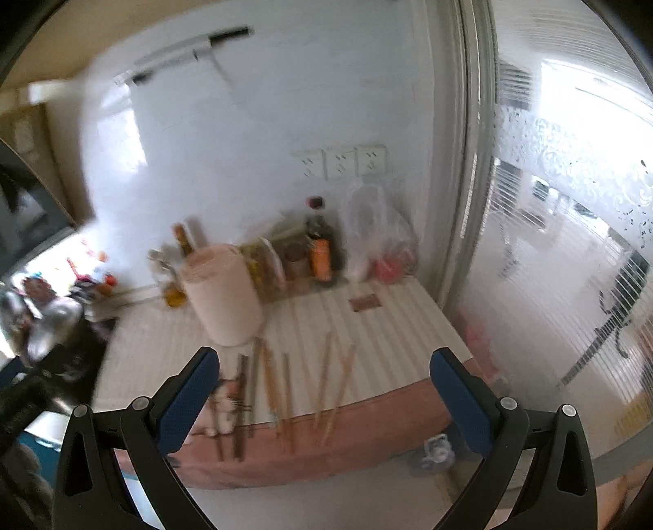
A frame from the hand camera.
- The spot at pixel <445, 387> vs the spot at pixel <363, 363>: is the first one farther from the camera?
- no
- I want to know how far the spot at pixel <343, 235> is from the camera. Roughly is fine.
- 60 centimeters
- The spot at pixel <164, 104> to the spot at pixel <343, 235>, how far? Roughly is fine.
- 57 centimeters
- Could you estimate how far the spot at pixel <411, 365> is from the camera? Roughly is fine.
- 48 centimeters
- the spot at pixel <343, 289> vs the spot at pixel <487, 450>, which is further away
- the spot at pixel <343, 289>
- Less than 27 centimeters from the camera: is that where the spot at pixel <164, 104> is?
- no
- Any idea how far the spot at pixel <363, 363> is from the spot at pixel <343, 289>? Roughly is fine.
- 23 centimeters
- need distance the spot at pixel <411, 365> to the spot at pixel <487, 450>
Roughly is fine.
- 47 centimeters
